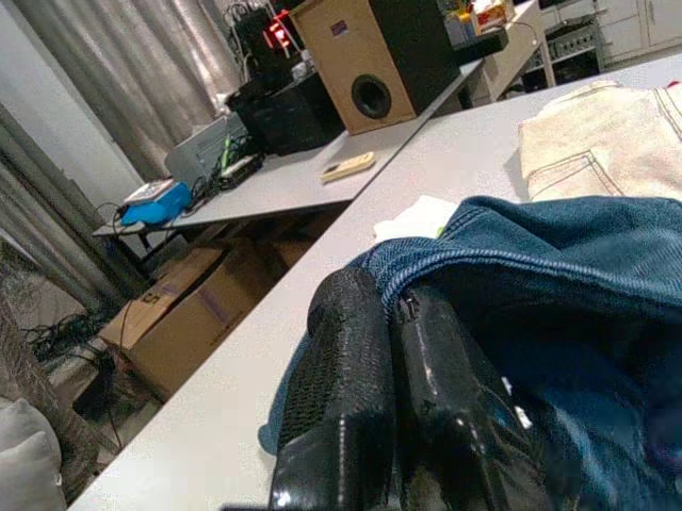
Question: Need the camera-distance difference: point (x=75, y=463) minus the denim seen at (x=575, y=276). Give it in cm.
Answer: 90.7 cm

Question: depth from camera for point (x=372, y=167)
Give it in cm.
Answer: 87.9 cm

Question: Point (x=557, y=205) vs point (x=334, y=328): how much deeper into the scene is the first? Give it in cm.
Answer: 23.0 cm

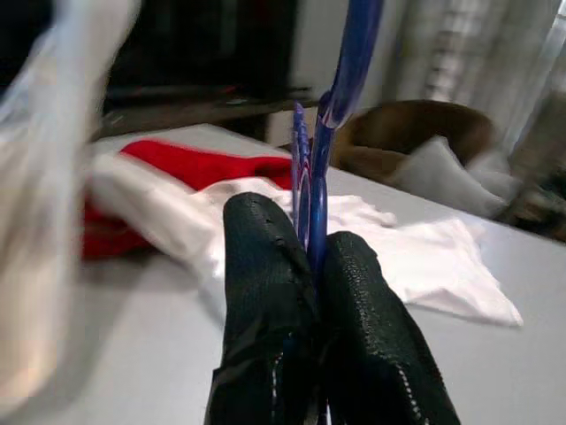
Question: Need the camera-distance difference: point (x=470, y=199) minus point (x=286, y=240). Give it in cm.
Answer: 102.8 cm

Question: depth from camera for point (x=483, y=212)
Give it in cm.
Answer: 109.7 cm

